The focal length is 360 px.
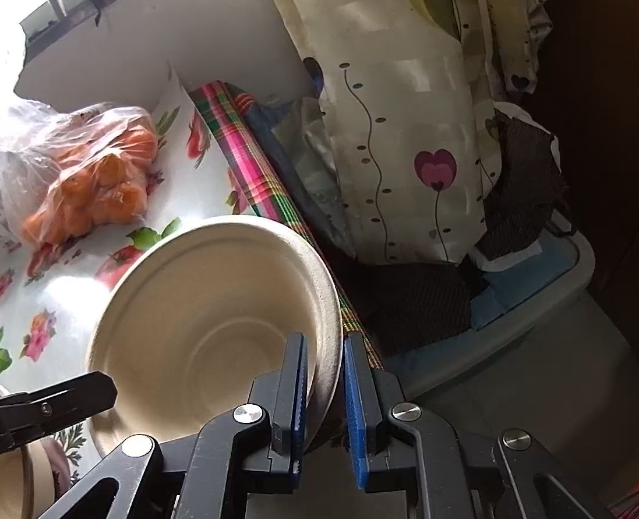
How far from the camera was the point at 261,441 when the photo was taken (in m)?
0.075

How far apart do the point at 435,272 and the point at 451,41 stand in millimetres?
297

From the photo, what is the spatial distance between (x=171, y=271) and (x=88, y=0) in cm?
51.7

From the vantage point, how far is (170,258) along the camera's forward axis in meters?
0.178

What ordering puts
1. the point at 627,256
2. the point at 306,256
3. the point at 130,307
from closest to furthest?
the point at 306,256, the point at 130,307, the point at 627,256

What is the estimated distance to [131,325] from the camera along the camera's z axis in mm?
169

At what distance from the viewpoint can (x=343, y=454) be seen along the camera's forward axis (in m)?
0.137

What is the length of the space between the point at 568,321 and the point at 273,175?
86.5 cm

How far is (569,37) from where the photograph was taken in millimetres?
436

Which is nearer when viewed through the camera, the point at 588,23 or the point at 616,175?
the point at 588,23

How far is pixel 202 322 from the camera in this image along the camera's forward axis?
185mm

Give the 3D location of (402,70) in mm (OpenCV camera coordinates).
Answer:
(72, -163, 272)

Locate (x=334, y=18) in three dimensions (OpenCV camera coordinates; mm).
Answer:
(13, -212, 264)

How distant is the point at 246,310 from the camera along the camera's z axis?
18.2cm

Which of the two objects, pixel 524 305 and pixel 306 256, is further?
pixel 524 305

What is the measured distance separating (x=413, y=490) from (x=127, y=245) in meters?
0.291

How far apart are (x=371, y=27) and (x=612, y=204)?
63.7 centimetres

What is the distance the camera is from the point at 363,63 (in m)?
0.284

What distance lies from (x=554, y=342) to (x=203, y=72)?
960mm

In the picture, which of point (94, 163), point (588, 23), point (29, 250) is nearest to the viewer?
point (94, 163)

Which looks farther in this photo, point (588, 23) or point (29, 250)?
point (588, 23)

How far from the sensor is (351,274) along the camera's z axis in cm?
45.6

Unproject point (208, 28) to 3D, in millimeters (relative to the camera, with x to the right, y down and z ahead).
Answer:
(-171, -356, 450)
